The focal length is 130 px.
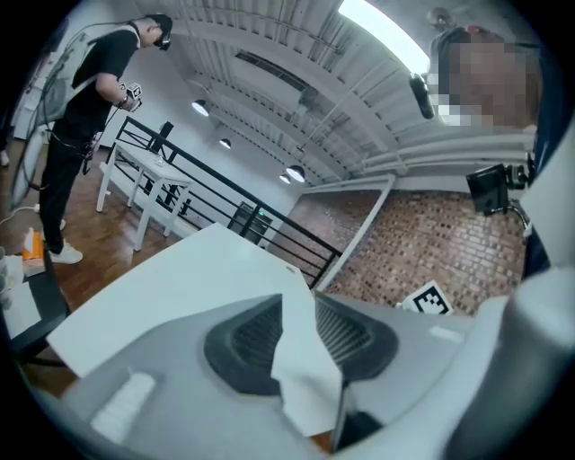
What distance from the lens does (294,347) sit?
281mm

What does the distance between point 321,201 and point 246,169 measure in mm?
2862

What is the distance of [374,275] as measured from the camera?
142.6cm

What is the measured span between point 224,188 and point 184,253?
4917mm

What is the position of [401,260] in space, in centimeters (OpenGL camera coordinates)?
(119.1, -35.1, -122.2)

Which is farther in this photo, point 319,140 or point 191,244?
point 319,140

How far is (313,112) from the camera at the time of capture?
5.879 feet

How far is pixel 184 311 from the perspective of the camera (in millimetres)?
200

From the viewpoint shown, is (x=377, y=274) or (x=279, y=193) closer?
(x=377, y=274)

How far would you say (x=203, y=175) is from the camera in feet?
13.642

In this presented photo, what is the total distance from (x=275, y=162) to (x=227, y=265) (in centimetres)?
493.9

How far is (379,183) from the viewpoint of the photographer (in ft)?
6.980

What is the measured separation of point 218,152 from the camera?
413.3 cm

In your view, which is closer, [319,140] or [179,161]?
[319,140]

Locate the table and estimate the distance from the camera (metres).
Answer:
[179,278], 0.253 metres

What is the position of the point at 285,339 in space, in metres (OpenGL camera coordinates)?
(-0.016, -0.286, -0.294)

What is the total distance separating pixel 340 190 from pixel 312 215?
1.083m

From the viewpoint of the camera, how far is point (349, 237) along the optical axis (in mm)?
2189
